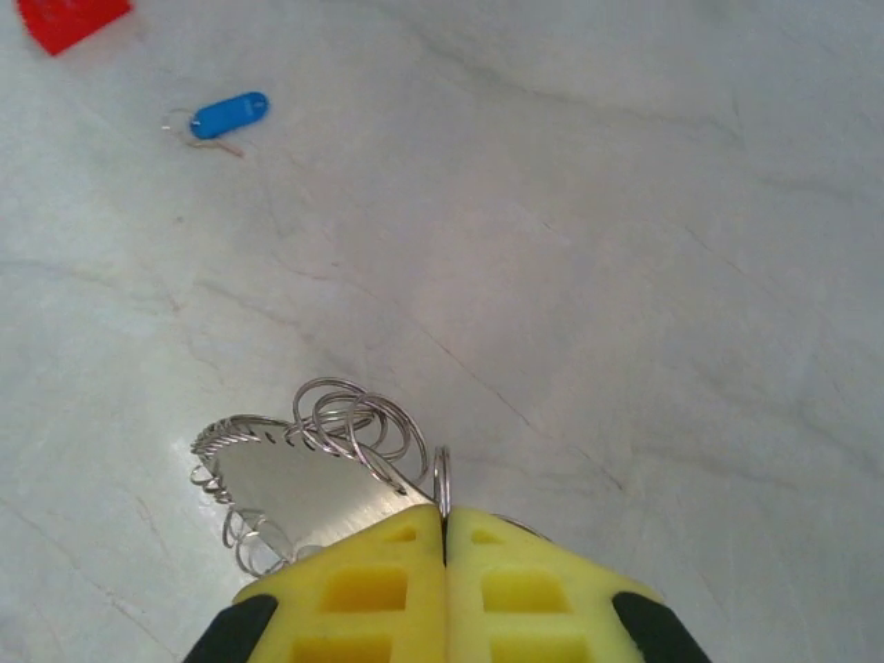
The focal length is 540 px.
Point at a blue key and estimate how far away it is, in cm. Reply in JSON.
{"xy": [225, 116], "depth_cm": 31.6}
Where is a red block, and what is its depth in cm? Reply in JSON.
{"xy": [57, 24], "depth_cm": 34.9}
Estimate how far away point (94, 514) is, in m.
0.258
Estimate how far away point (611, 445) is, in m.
0.234
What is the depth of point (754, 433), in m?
0.227
